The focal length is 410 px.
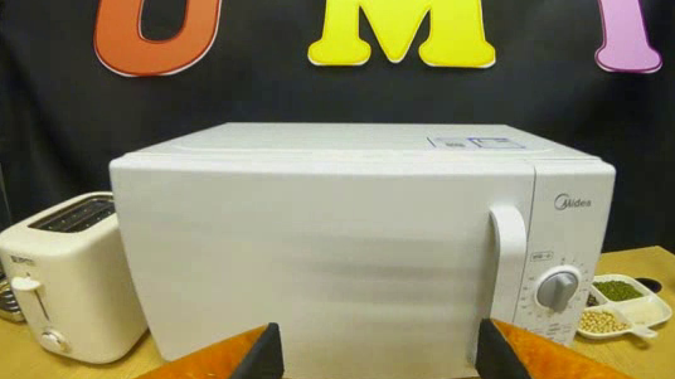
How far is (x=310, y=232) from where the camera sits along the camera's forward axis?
27.7cm

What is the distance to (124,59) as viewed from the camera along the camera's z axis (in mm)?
644

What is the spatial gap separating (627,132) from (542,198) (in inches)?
22.18

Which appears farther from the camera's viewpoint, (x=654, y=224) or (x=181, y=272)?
(x=654, y=224)

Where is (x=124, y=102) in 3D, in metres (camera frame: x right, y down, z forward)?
(-0.404, -0.172, 0.663)

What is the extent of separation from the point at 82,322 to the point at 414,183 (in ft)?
1.118

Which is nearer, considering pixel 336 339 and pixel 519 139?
pixel 336 339

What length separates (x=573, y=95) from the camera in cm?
60.6

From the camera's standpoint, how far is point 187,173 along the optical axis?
27.2cm

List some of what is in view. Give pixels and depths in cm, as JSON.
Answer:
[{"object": "toaster", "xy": [71, 291], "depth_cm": 30.3}, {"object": "microwave", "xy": [343, 253], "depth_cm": 28.0}, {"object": "round dial", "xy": [558, 288], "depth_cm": 27.5}, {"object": "door handle", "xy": [508, 267], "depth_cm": 25.0}]

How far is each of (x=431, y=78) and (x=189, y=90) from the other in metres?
0.427

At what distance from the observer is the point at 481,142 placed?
345 mm

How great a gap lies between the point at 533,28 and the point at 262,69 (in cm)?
48.8

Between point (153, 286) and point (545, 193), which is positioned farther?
point (153, 286)

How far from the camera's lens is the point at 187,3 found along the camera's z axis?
0.624 m

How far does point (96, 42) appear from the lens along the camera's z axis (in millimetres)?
633

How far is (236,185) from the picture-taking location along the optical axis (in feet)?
0.891

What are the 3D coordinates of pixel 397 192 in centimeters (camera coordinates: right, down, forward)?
(3.9, 0.2, 26.4)
